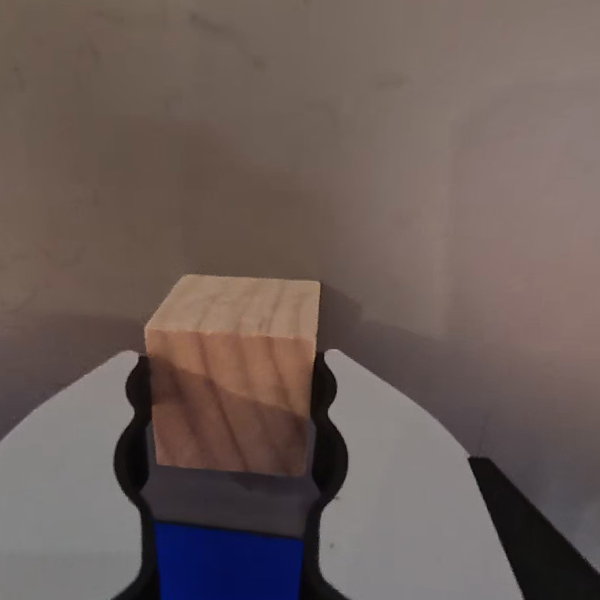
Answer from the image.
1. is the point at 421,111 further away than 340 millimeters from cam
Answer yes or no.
no
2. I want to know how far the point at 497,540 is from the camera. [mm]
around 76 millimeters
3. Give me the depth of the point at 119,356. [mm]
around 116 millimeters
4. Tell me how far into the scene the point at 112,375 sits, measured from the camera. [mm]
around 109 millimeters
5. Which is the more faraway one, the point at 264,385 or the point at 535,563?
the point at 264,385
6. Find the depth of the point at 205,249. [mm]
around 152 millimeters
